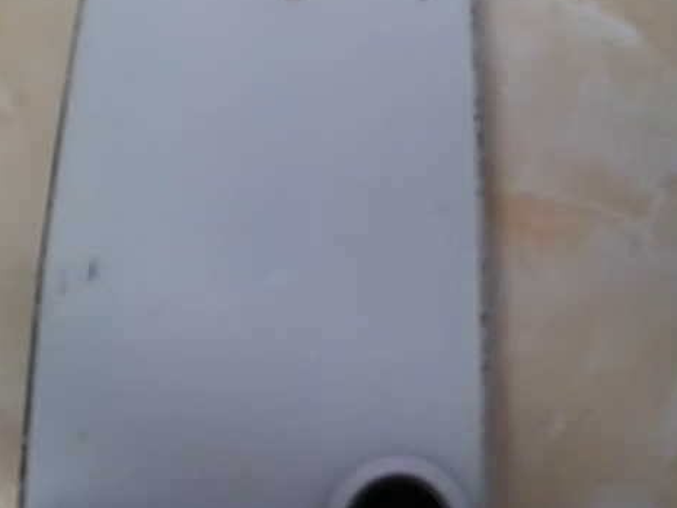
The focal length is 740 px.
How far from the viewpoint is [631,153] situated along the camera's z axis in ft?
0.422

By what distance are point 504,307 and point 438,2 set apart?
0.189ft

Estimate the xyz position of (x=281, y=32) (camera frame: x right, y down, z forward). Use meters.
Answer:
(-0.010, -0.040, 0.131)

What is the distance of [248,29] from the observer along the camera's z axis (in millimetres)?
131

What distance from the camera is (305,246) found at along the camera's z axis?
0.123 m

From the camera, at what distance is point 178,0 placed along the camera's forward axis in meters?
0.132

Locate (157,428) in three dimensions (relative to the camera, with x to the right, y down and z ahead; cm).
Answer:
(-2.8, 2.8, 11.4)

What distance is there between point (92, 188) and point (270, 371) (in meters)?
0.044

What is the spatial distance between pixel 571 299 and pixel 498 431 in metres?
0.025

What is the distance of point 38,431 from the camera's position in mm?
115

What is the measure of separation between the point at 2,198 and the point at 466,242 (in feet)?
0.265

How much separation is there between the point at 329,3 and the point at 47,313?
0.246 ft

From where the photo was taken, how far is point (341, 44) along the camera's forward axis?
13.1 centimetres

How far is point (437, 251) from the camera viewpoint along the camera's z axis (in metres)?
0.123

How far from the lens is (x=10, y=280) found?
120 millimetres

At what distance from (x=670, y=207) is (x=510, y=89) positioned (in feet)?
0.117

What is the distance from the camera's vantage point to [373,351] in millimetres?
119

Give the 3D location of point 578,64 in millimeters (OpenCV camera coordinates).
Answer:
(45, -35, 132)
